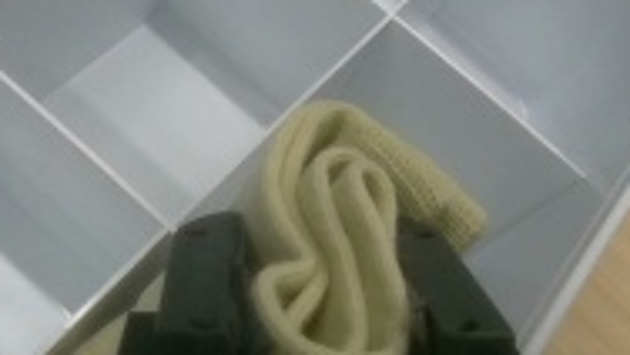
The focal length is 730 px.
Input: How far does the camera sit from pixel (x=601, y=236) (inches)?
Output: Approximately 5.4 in.
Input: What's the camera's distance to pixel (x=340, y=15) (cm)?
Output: Approximately 19.1 cm.
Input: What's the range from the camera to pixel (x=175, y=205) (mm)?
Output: Approximately 199 mm.
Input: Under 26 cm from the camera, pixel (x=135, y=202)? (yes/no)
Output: Yes.
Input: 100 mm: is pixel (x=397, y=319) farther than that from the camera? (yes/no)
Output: No.
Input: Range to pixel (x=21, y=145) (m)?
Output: Approximately 0.154 m.
